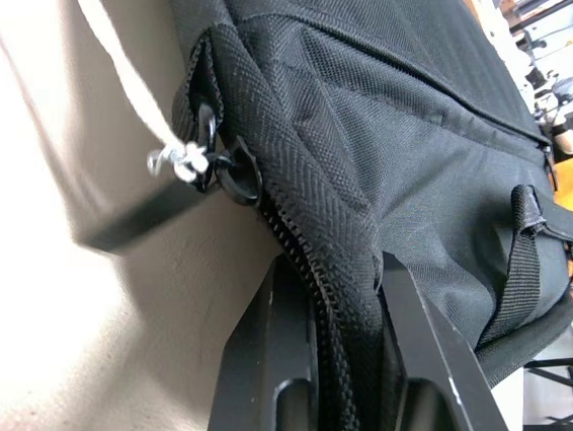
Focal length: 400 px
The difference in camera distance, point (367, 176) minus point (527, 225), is -5.4 cm.
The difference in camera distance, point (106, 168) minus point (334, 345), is 3.3 cm.
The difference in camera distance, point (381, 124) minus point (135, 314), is 2.3 cm.
